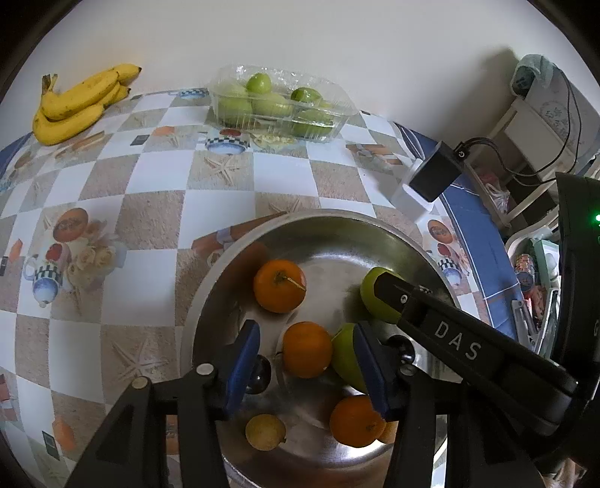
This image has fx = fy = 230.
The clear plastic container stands 54mm high.
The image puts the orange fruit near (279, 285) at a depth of 146mm.
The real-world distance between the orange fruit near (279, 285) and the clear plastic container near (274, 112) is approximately 211mm.
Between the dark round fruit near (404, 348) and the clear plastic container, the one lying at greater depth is the clear plastic container.
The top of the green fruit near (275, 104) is 54mm above the tabletop.
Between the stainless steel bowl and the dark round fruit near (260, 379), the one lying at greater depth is the stainless steel bowl.
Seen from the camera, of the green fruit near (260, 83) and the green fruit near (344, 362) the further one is the green fruit near (260, 83).
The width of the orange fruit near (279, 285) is 35mm.
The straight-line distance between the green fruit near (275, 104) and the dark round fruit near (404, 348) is 280mm.
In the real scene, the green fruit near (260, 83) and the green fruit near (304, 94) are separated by 69mm, point to point.
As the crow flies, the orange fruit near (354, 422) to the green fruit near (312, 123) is 301mm.
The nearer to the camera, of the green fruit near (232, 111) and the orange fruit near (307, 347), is the orange fruit.
